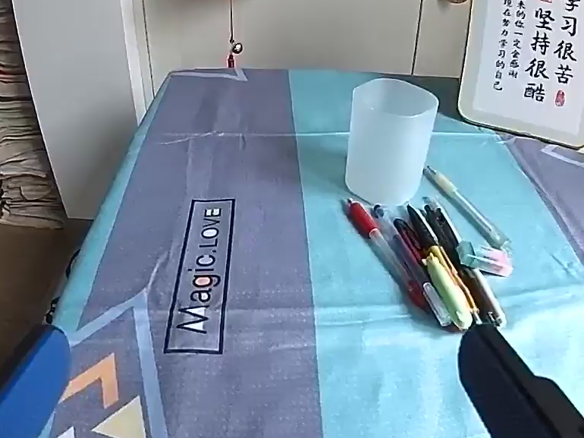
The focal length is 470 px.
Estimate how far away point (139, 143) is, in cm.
49.9
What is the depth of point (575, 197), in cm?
43.2
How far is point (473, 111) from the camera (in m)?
0.543
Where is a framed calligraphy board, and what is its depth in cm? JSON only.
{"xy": [534, 45], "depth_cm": 50.1}
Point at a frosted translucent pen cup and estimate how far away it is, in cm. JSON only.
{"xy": [391, 142], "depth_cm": 37.9}
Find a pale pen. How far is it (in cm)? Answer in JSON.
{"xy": [467, 206], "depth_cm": 41.2}
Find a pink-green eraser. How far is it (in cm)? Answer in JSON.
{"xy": [486, 259], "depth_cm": 34.5}
